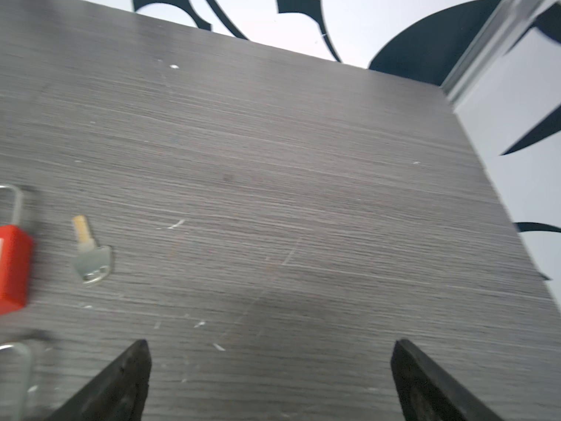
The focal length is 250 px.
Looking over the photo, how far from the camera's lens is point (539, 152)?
32.1 centimetres

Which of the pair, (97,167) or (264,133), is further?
(264,133)

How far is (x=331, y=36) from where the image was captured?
400 millimetres

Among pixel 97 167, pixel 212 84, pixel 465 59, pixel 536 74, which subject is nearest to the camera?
pixel 97 167

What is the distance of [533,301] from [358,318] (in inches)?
6.75

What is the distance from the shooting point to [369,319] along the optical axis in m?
0.185

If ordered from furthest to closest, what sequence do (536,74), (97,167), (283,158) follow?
(536,74) > (283,158) > (97,167)

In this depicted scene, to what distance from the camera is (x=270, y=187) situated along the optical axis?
0.768 ft

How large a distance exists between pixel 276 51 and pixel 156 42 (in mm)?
168

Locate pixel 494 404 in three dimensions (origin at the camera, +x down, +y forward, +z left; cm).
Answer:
(12.2, 17.2, -14.4)

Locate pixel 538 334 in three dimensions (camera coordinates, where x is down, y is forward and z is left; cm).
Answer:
(9.4, 20.9, -21.0)

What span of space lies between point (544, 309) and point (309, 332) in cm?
21.6

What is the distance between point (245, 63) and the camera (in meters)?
0.345

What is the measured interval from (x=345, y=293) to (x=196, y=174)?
0.521 feet

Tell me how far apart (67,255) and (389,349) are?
9.06 inches

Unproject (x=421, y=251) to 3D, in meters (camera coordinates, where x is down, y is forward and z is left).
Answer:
(0.035, 0.230, -0.128)

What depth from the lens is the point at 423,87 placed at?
1.342 feet

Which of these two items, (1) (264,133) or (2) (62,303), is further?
(1) (264,133)

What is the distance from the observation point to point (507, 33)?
0.369 metres

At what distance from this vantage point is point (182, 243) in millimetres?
187

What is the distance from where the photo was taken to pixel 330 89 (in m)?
0.351

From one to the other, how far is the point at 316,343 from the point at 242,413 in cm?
5.9

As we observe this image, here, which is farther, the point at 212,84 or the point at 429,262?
the point at 212,84
